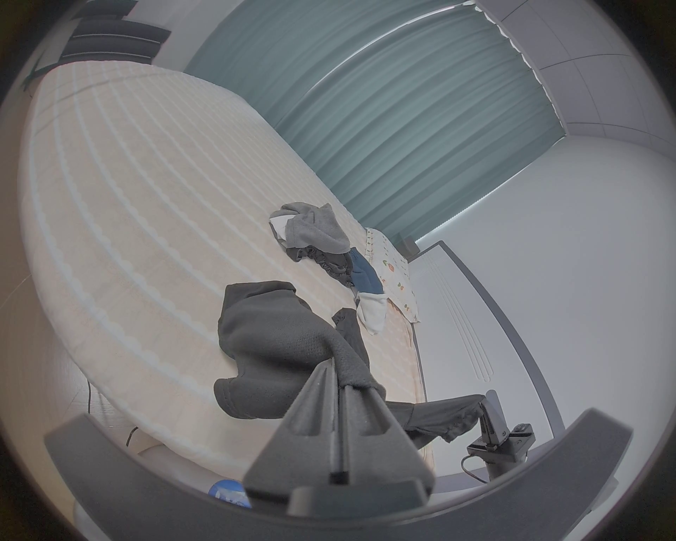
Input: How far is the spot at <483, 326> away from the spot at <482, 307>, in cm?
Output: 10.8 cm
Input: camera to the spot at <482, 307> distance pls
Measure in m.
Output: 0.701 m
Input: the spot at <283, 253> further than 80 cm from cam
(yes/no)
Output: no
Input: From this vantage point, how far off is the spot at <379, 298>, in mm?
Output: 571 mm
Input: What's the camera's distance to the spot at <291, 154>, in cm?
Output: 107.0 cm
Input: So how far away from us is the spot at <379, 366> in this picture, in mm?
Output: 527 mm
